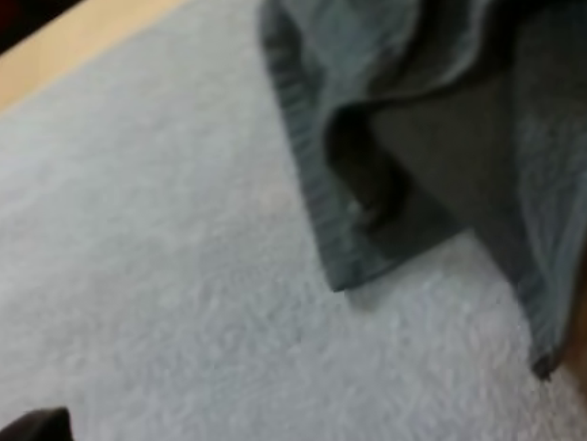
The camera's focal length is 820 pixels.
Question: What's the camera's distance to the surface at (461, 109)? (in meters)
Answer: 0.239 meters

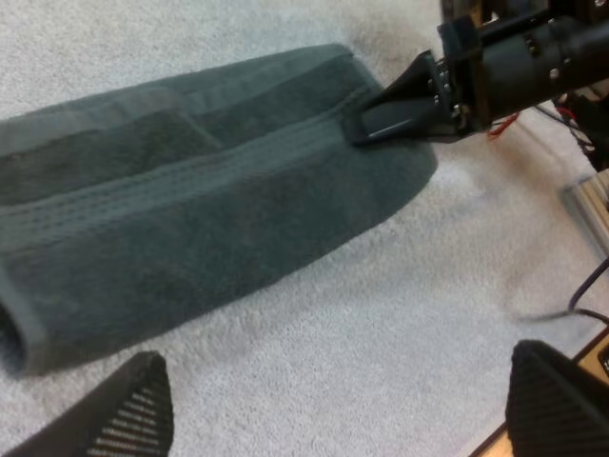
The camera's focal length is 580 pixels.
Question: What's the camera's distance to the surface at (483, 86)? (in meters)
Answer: 0.349 meters

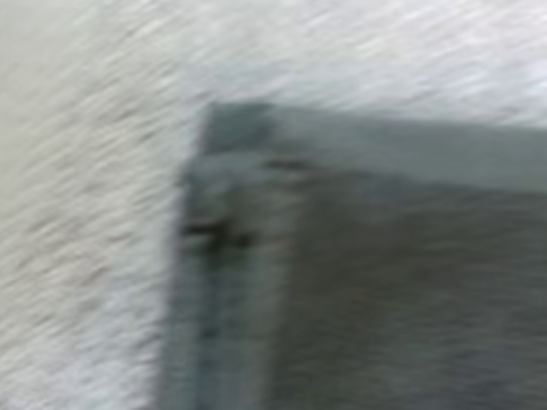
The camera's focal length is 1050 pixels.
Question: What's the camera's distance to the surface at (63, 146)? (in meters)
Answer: 0.254 meters

